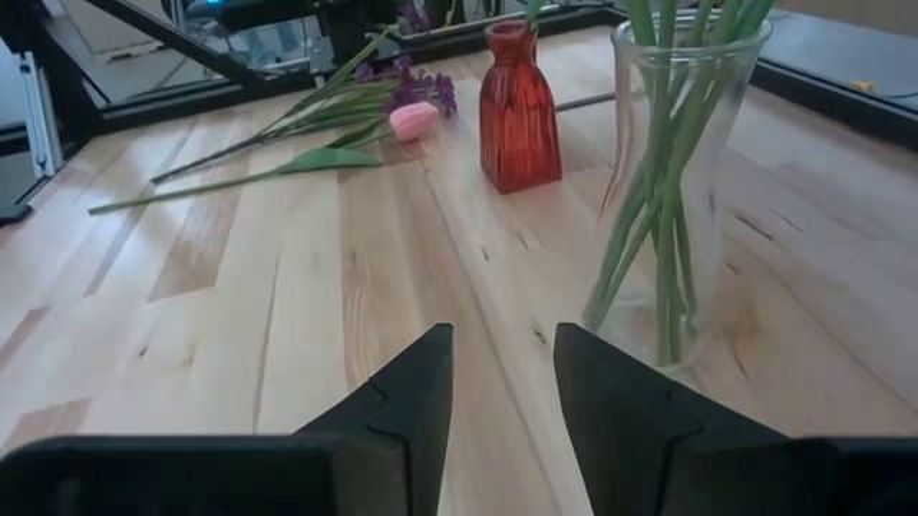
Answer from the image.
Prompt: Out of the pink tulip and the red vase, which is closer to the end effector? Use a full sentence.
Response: The hand is nearer to either the pink tulip or the red vase, and that one is the red vase.

